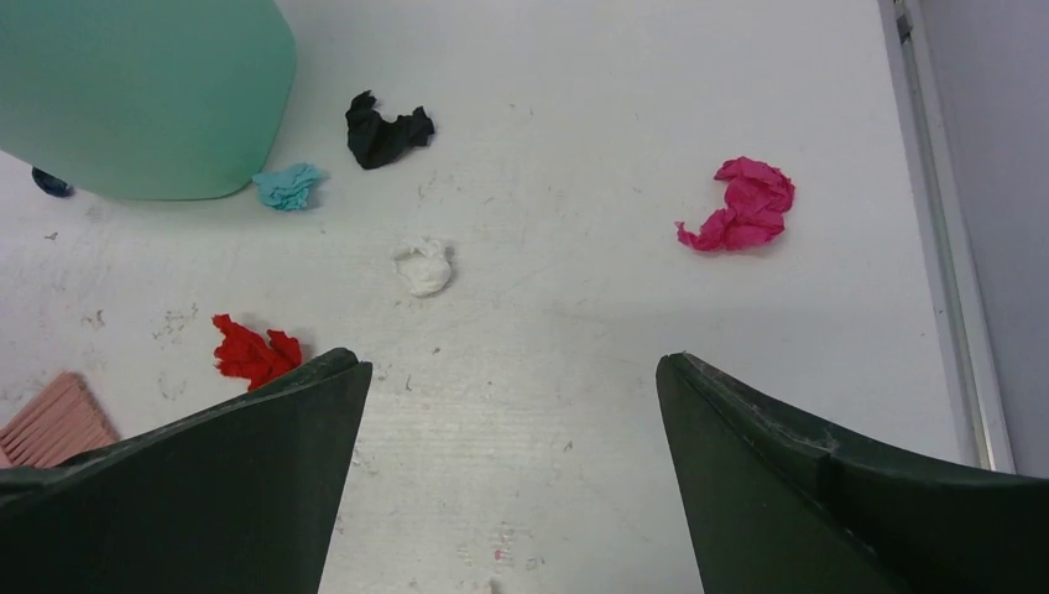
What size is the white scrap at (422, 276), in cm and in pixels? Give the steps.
Actual span ≈ 4.1 cm
Edges: (421, 238), (424, 297)
Span in pixels = √((424 − 421)² + (297 − 238)²) = 59 px
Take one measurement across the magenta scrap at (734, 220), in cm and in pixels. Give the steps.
Actual span ≈ 7.1 cm
Edges: (711, 251), (776, 167)
Span in pixels = √((776 − 711)² + (251 − 167)²) = 106 px
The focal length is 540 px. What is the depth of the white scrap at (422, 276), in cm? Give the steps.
Distance from the camera = focal length × actual span ÷ span in pixels = 540 × 4.1 ÷ 59 = 37.5 cm
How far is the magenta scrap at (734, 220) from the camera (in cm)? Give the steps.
Distance from the camera = focal length × actual span ÷ span in pixels = 540 × 7.1 ÷ 106 = 36.2 cm
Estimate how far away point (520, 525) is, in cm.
31.8
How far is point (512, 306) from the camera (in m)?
0.364
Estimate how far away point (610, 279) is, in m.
0.361
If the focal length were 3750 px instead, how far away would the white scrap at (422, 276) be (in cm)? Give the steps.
Distance from the camera = focal length × actual span ÷ span in pixels = 3750 × 4.1 ÷ 59 = 260.6 cm
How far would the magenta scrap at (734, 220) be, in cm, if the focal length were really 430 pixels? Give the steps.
Distance from the camera = focal length × actual span ÷ span in pixels = 430 × 7.1 ÷ 106 = 28.8 cm
